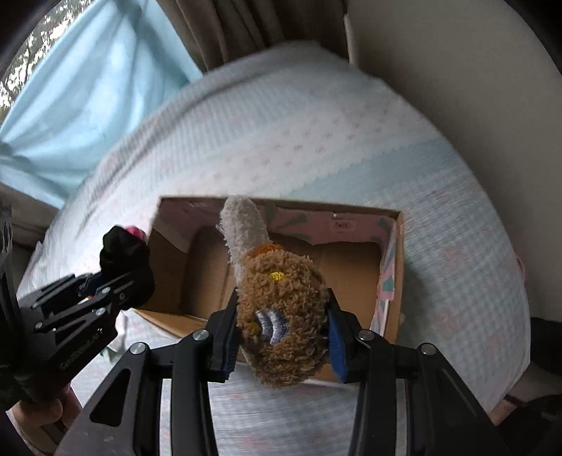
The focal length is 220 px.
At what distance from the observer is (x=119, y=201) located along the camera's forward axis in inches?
18.10

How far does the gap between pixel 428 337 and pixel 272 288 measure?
27.0 cm

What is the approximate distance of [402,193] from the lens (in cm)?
29.5

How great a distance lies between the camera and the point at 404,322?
0.781 feet

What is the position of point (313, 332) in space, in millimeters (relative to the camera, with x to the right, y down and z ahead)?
(15, 43, 88)

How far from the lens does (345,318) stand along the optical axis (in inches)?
3.52

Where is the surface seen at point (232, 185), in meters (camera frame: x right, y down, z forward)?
(-0.085, -0.091, 0.373)

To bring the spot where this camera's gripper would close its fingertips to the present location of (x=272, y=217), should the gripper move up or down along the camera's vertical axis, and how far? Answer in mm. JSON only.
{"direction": "up", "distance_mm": 60}

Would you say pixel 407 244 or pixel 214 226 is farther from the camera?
pixel 214 226

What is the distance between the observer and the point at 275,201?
0.234m

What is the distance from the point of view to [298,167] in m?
0.352

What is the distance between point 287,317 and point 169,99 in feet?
2.219

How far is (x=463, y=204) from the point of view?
10.27 inches

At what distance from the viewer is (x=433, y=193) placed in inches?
11.04

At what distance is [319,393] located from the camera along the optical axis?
0.232 meters

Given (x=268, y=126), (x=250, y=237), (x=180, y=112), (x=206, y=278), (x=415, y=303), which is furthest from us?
(x=180, y=112)

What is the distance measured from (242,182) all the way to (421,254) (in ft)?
1.033

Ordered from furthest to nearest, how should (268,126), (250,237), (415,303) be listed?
(268,126) > (415,303) > (250,237)

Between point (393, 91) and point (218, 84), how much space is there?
451mm

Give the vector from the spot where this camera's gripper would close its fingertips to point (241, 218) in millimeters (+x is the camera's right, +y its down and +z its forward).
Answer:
(-28, -49, 23)

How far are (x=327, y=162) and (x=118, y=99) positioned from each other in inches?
36.30

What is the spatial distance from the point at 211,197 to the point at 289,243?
12.4cm

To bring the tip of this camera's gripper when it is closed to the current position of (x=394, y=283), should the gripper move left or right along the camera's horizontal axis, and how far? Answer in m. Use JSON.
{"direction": "right", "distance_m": 0.106}

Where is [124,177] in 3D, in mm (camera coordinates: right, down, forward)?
(-450, -172, 488)

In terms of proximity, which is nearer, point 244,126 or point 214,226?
point 214,226

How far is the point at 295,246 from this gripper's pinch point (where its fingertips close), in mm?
174

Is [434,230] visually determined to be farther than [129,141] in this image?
No
